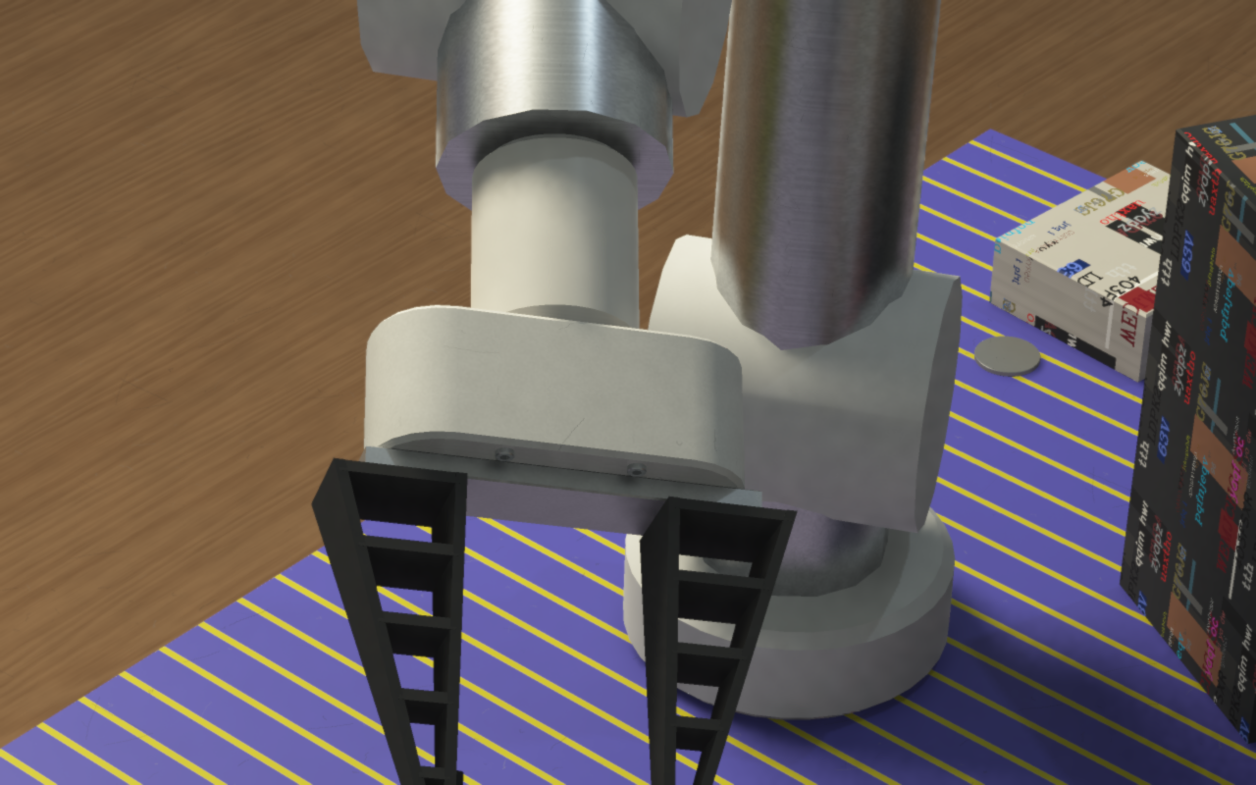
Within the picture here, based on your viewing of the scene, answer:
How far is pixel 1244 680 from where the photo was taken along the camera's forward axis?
123.9cm

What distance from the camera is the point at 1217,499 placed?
4.050 feet

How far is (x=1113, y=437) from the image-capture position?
1386 millimetres

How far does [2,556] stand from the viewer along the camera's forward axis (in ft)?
8.22

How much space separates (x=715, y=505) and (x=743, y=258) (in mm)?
216

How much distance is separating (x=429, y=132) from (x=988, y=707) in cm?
174.6

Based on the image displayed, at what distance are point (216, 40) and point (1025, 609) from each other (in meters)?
1.85

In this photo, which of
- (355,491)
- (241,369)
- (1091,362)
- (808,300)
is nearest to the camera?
(355,491)

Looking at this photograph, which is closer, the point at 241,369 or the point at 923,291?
the point at 923,291

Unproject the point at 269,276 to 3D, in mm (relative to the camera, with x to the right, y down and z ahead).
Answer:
(-253, -82, 2788)

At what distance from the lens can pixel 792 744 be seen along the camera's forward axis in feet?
4.07

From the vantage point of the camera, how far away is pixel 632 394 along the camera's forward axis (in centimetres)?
99.0

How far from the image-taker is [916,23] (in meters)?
1.16

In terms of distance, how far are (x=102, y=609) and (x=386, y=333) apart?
150.4 cm

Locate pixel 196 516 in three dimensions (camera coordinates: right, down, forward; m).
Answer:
(-0.278, 0.080, 2.547)

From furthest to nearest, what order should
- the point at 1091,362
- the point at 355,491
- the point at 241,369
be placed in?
the point at 241,369 → the point at 1091,362 → the point at 355,491

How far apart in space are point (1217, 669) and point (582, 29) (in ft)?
1.17

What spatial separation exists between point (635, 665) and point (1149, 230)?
0.30 metres

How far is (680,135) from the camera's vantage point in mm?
2966

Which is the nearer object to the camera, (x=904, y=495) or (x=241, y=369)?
(x=904, y=495)

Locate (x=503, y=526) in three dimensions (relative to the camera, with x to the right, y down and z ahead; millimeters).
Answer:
(-42, 45, 1331)

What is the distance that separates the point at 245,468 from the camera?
2.59m
